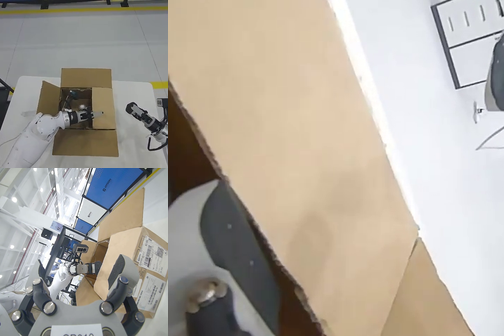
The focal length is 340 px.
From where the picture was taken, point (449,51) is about two hundred eighty-five centimetres away.
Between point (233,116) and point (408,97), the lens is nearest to point (233,116).
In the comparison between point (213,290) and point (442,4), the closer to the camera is point (213,290).
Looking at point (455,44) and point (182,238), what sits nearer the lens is point (182,238).
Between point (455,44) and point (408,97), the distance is ninety-two centimetres.
